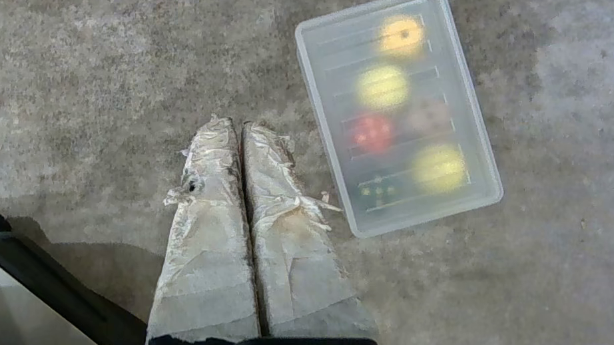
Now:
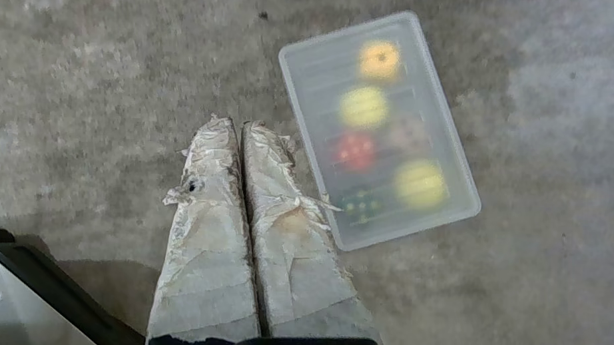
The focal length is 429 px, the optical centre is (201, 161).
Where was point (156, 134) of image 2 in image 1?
[163, 113]
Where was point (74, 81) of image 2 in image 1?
[76, 57]
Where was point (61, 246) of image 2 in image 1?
[66, 229]
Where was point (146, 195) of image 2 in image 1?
[153, 177]
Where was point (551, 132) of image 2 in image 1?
[576, 113]
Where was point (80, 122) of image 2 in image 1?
[84, 100]
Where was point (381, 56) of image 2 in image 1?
[404, 33]
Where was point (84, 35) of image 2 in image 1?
[85, 7]
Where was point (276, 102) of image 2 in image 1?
[290, 80]
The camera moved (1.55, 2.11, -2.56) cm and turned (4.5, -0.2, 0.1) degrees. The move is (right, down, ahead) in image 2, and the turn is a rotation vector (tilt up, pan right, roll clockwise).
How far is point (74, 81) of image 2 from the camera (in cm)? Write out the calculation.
Match in image 1: (76, 57)
Lens distortion: small
Corrected for the turn = (76, 57) rotated by (-4.5, 0.2, -0.1) degrees = (79, 92)
Parallax in y = 92 - 81 = 11 px
Pixels from centre = 92 - 161 = -69 px
Depth = (focal length * move down - pixels from centre * move ahead) / parallax = (429 * 2.11 - (-69) * (-2.56)) / 11 = (905.19 - 176.64) / 11 = 728.55 / 11 = 66.2 cm
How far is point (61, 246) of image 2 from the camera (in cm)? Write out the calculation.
Match in image 1: (66, 229)
Lens distortion: small
Corrected for the turn = (66, 229) rotated by (-4.5, 0.2, -0.1) degrees = (66, 264)
Parallax in y = 264 - 246 = 18 px
Pixels from centre = 264 - 161 = 103 px
Depth = (focal length * move down - pixels from centre * move ahead) / parallax = (429 * 2.11 - 103 * (-2.56)) / 18 = (905.19 - (-263.68)) / 18 = 1168.87 / 18 = 64.9 cm
